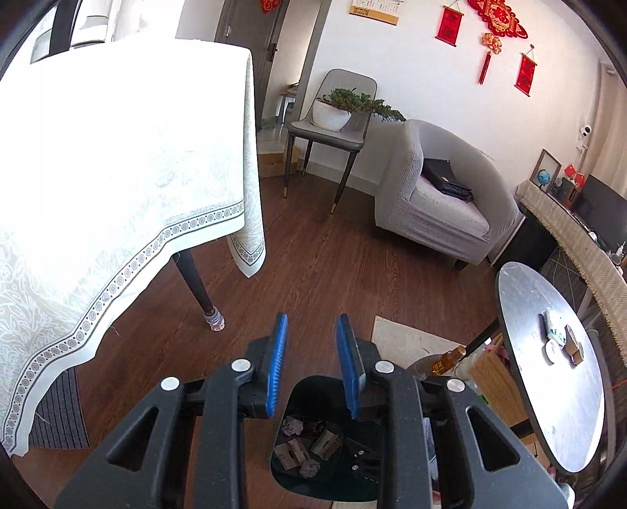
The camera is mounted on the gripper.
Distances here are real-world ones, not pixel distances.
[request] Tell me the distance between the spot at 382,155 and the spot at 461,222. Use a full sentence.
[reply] The distance separating the spot at 382,155 and the spot at 461,222 is roughly 76.2cm.
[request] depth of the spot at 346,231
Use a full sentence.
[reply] The camera's distance to the spot at 346,231 comes out to 126.1cm.
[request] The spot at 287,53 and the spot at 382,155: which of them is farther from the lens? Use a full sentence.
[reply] Comparing how far the spot at 287,53 and the spot at 382,155 are from the camera, the farther is the spot at 287,53.
